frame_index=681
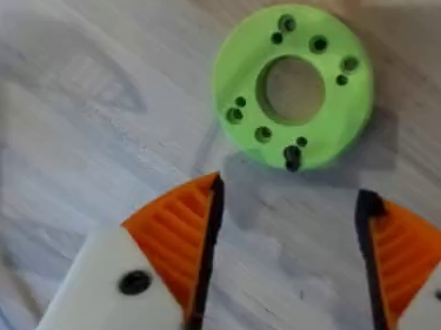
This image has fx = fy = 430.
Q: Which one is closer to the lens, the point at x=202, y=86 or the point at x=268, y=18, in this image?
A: point at x=268, y=18
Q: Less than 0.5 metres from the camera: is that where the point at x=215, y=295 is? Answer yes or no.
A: yes
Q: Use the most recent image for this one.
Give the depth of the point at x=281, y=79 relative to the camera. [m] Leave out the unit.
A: 0.244
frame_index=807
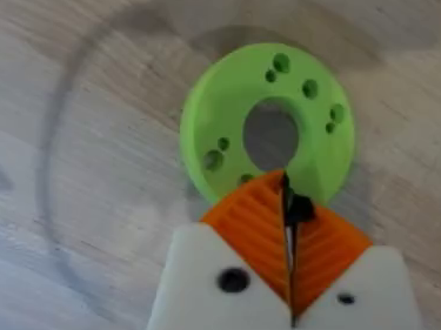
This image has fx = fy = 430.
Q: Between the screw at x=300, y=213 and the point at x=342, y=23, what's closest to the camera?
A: screw at x=300, y=213
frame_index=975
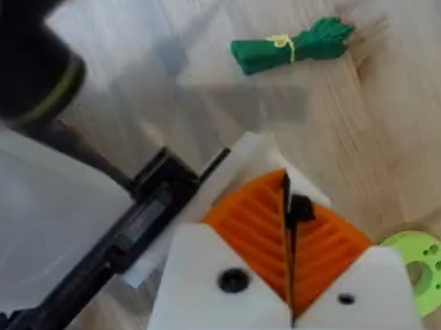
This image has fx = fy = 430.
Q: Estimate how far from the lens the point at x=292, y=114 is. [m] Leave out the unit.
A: 0.380
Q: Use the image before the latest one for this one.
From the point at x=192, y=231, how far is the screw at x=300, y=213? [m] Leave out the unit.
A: 0.041
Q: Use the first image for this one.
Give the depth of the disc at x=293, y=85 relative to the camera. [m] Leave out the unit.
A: 0.243
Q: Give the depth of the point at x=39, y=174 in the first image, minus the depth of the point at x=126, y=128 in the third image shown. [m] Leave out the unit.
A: -0.060
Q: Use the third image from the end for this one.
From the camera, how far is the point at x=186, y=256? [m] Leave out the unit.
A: 0.133
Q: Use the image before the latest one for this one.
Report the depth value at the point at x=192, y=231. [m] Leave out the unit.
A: 0.133
